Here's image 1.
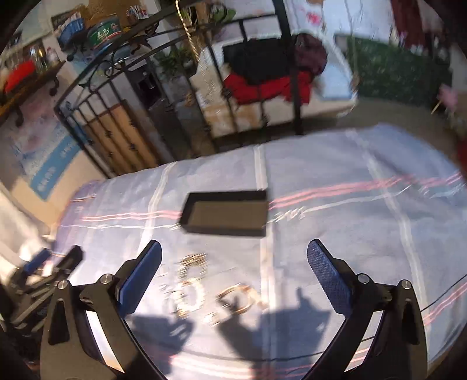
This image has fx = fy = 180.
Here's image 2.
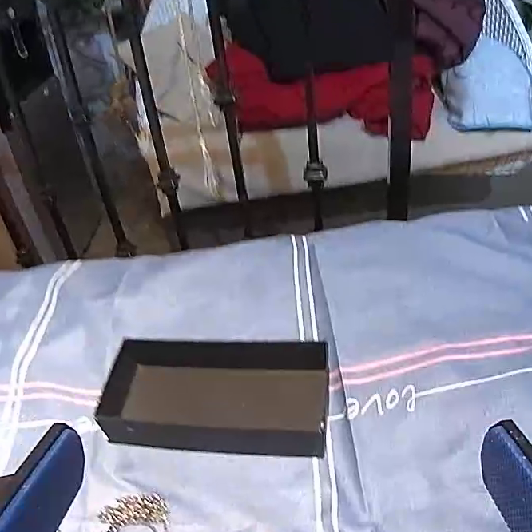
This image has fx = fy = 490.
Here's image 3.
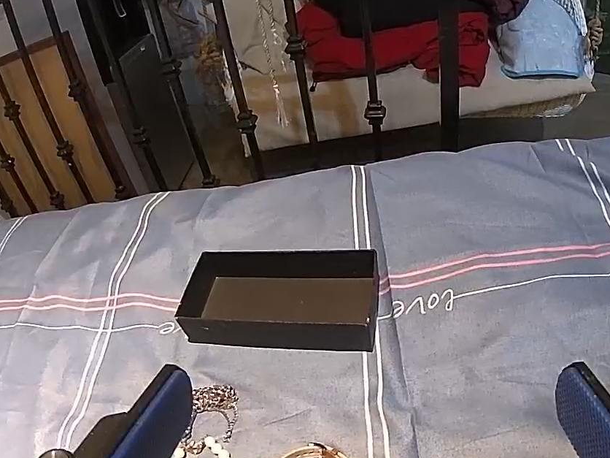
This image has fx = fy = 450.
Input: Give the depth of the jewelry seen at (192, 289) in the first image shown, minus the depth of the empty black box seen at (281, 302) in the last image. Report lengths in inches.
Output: -6.1
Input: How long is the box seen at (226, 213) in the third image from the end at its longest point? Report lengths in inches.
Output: 8.0
